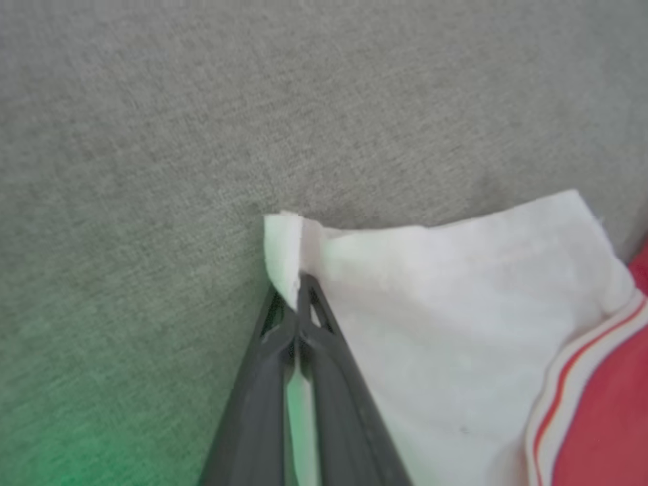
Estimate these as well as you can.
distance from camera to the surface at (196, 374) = 3.8 in
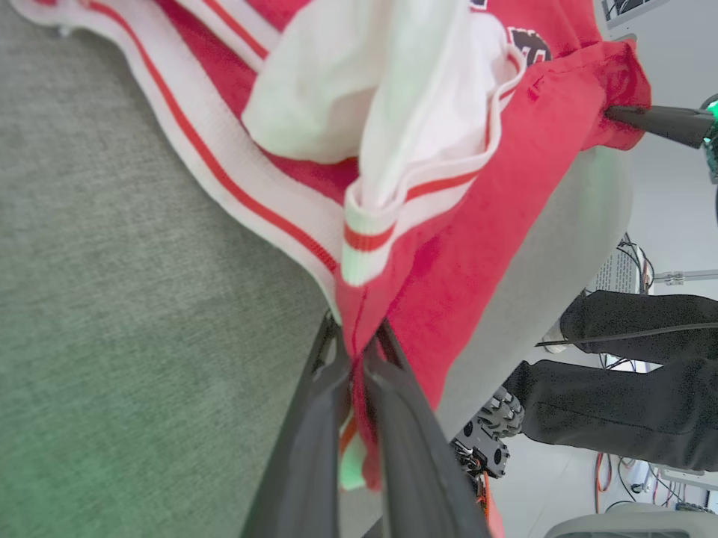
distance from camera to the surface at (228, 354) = 4.5 in
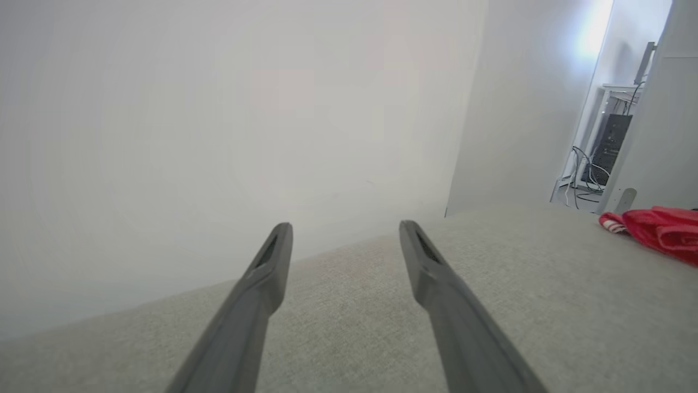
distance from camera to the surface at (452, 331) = 2.6 in
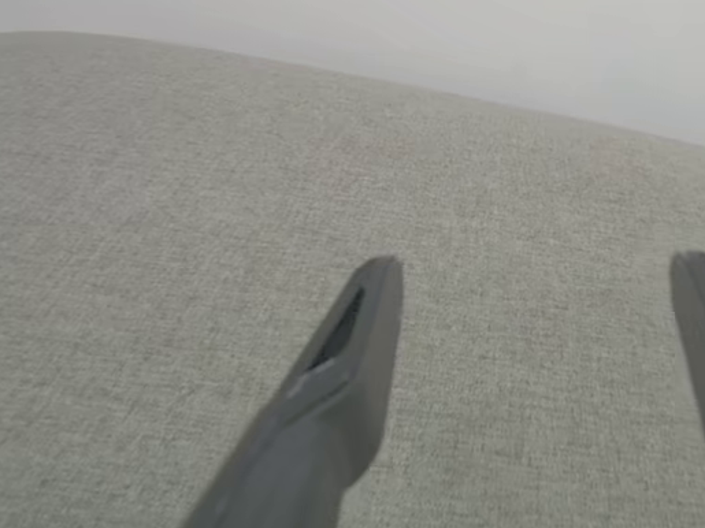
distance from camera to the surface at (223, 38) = 22.9 in
